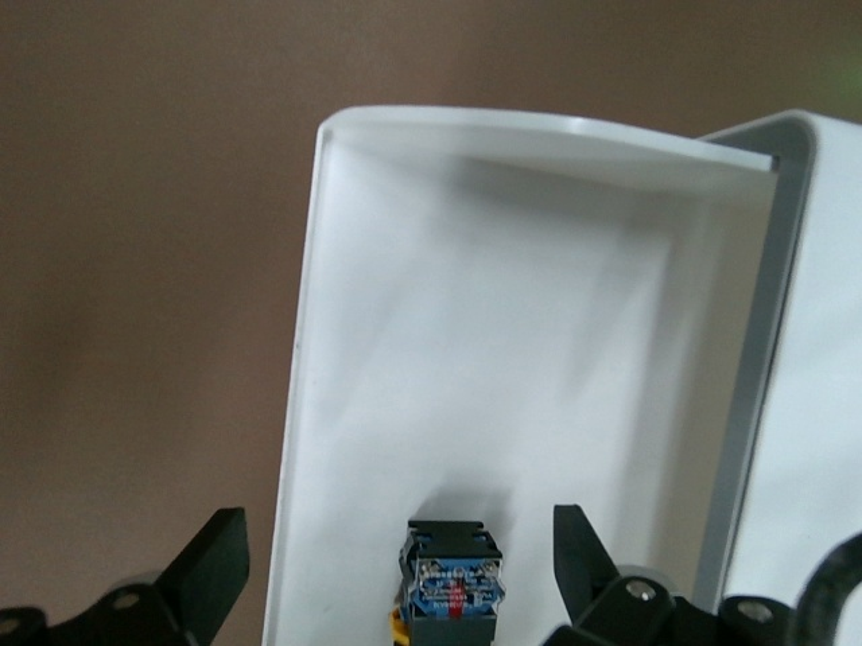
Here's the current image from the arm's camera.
The gripper-frame vertical offset from the gripper line to the button near (455,579) comes out to 38 mm down.
